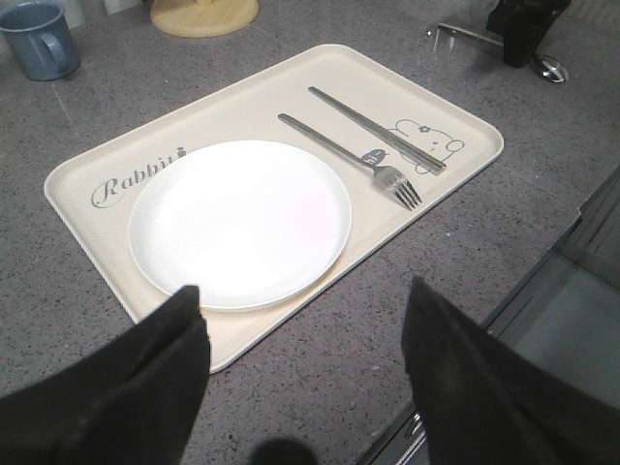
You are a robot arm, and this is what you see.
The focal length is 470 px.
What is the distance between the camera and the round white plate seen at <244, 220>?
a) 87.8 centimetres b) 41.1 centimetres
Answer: b)
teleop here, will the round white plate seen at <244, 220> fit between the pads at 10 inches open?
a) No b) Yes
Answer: b)
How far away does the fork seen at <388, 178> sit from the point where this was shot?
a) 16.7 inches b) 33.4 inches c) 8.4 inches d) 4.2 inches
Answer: a)
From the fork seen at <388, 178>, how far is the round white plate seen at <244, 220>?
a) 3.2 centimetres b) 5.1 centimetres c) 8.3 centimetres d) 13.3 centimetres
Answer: d)
